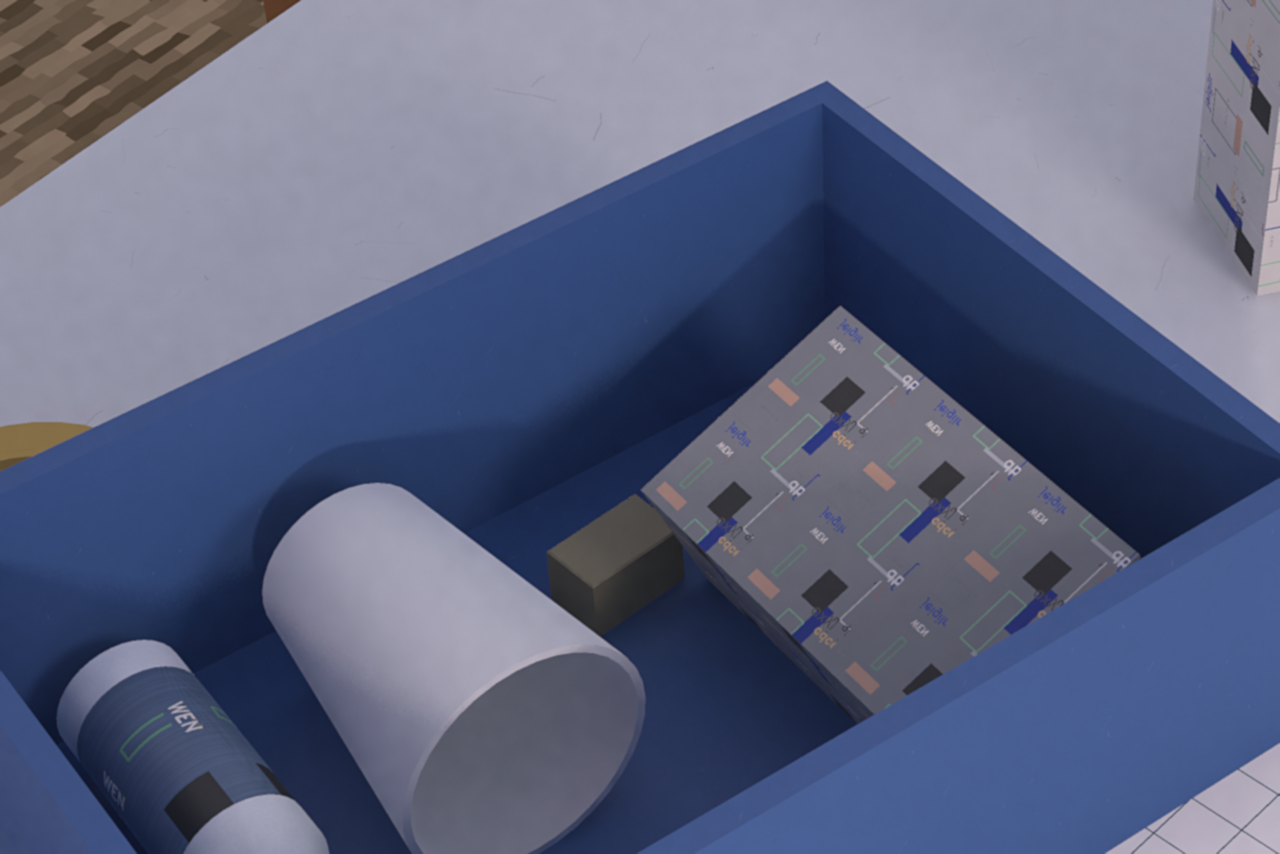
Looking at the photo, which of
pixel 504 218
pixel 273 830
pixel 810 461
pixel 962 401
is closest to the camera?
pixel 273 830

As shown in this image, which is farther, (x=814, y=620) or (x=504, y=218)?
(x=504, y=218)

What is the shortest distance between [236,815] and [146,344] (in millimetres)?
298

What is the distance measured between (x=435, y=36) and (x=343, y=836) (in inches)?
18.04

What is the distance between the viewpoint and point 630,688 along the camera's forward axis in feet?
3.09

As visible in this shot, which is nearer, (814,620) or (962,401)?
(814,620)

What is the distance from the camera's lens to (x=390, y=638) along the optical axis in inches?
36.27

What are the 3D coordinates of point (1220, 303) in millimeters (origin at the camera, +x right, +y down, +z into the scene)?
(227, -48, 1147)

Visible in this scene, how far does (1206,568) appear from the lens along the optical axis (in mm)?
887

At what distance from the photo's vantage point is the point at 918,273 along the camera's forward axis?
105.0 cm

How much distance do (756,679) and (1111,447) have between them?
0.476 ft

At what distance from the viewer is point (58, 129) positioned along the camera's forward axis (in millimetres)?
2816

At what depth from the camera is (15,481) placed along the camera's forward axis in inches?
36.65

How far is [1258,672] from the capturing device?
94.4 centimetres

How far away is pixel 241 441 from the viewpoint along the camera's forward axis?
977 mm

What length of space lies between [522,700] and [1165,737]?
21.3cm

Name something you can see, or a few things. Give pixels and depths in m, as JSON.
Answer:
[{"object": "box", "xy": [875, 521], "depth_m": 0.954}]

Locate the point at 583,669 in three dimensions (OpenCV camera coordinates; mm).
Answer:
(-19, 80, 962)
